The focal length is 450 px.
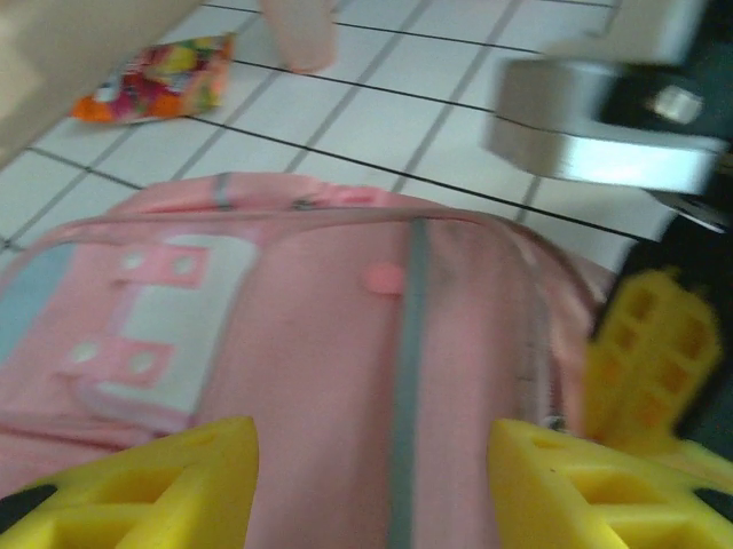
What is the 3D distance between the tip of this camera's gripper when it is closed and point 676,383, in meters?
0.08

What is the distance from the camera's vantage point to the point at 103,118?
1.501ft

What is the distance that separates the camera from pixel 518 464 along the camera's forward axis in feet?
0.26

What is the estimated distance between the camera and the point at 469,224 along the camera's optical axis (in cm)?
19.9

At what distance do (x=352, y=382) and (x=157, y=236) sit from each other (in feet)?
0.52

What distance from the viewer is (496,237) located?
0.19 m

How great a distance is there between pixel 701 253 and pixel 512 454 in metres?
0.08

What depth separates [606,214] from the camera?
32.8cm

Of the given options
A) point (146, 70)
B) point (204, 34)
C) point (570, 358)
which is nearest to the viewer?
point (570, 358)

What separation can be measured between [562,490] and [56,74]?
2.122ft

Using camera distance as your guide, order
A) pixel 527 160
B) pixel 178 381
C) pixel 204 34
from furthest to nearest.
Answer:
pixel 204 34, pixel 178 381, pixel 527 160

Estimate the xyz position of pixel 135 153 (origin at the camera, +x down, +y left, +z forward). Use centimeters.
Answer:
(-12.3, 22.8, 44.8)

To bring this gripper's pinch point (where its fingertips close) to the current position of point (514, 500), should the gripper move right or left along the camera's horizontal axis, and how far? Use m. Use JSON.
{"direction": "right", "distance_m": 0.025}

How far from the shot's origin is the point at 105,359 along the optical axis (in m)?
0.22

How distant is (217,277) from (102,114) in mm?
337

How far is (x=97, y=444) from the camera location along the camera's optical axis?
19.6 centimetres

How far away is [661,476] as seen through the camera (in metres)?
0.07

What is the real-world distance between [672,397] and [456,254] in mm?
98

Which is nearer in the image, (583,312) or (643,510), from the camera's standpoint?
(643,510)

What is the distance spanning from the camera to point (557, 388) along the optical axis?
0.15 metres

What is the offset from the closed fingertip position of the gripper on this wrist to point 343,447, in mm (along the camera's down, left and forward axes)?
(31, 10, 80)

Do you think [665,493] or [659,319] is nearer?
[665,493]

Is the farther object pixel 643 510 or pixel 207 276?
pixel 207 276

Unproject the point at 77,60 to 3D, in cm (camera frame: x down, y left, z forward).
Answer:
(-25.6, 33.8, 52.8)

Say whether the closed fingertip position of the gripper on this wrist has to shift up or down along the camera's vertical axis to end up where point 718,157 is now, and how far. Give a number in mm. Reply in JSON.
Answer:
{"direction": "up", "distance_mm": 57}

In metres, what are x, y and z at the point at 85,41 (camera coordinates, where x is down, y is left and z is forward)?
(-0.278, 0.329, 0.529)
